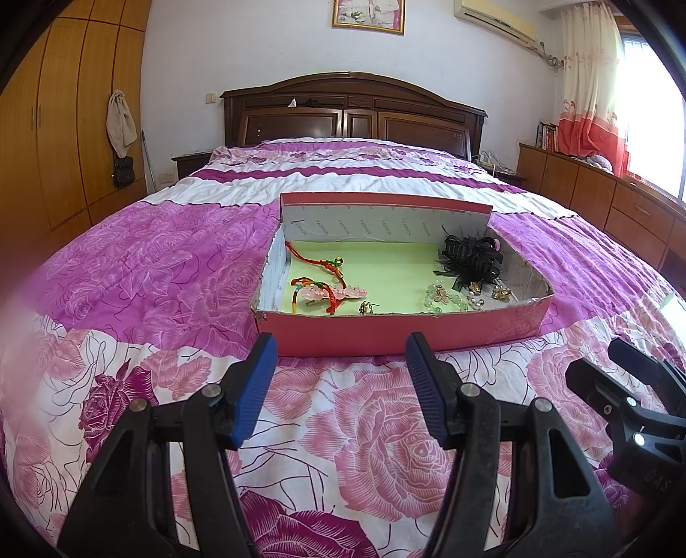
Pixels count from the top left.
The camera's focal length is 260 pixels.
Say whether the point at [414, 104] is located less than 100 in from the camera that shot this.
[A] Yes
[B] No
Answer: A
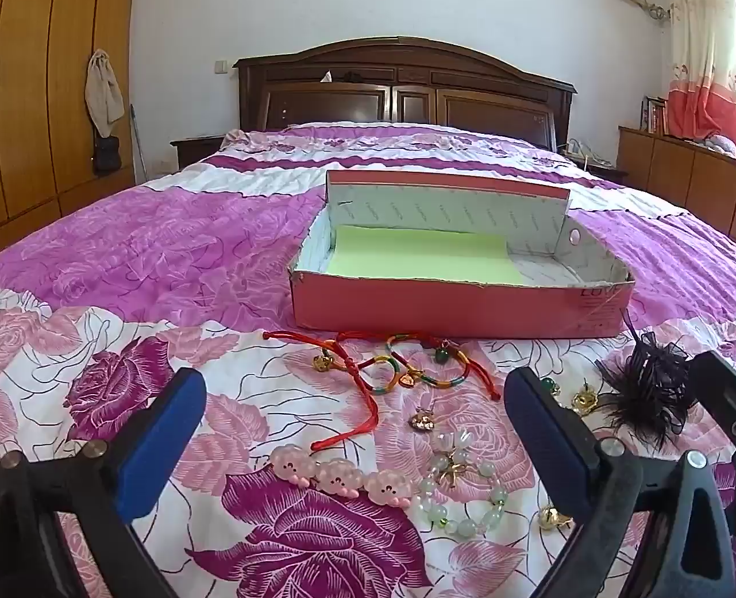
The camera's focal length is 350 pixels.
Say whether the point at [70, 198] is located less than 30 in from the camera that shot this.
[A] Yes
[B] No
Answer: B
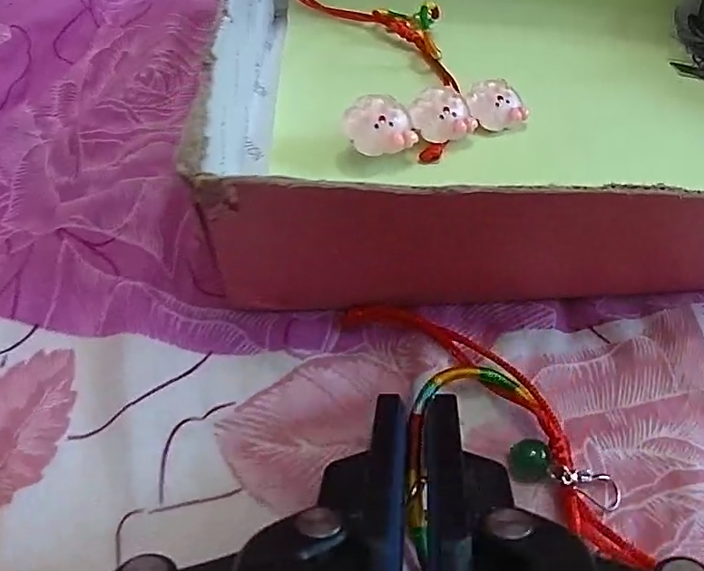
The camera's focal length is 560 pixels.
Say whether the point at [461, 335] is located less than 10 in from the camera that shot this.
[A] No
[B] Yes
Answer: B
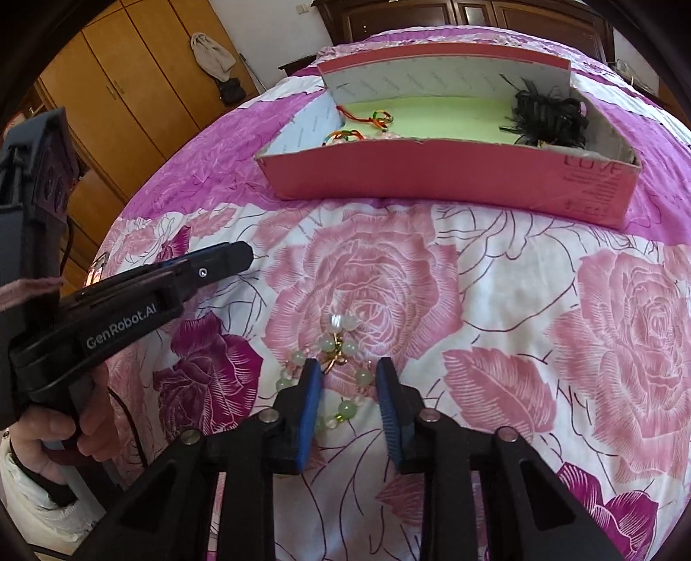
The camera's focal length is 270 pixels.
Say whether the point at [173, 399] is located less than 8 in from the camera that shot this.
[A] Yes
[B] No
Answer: A
